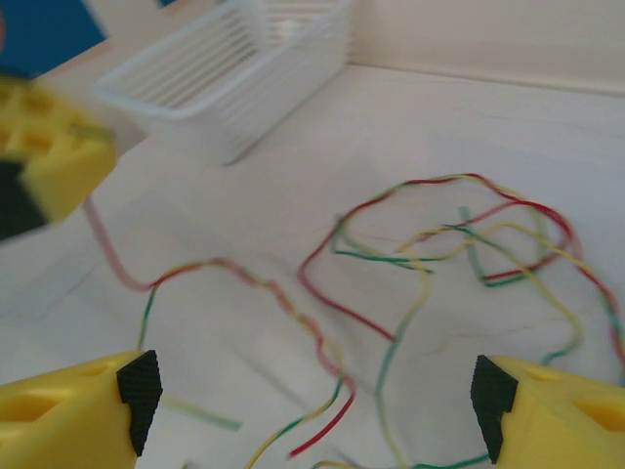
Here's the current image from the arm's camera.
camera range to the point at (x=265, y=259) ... 14.7in.
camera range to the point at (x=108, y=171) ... 6.5in.
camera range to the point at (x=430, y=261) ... 12.8in.
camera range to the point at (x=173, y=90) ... 24.1in.
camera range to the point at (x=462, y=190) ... 14.6in.
